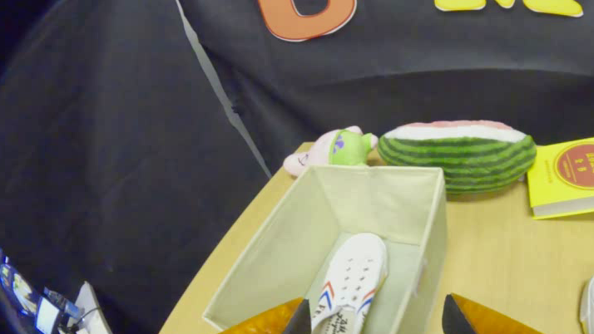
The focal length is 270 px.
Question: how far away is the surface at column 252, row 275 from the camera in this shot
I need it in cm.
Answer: 28.0

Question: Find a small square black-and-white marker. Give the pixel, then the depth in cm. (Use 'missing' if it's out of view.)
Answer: missing

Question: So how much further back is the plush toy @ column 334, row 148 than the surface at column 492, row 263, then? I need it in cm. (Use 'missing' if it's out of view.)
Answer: 26.4

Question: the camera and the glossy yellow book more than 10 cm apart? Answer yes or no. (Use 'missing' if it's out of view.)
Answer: yes

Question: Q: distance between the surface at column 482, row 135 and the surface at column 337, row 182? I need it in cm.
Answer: 24.6

